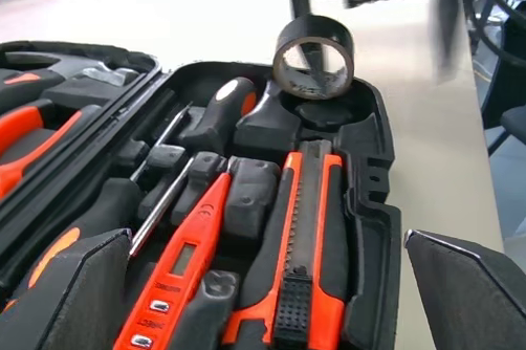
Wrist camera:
Can the hand, opened 2.9 centimeters, get around the dark tape roll at (310, 33)? Nope.
Say the depth of the dark tape roll at (310, 33). Measure in centimetres. Roughly 22.9 centimeters.
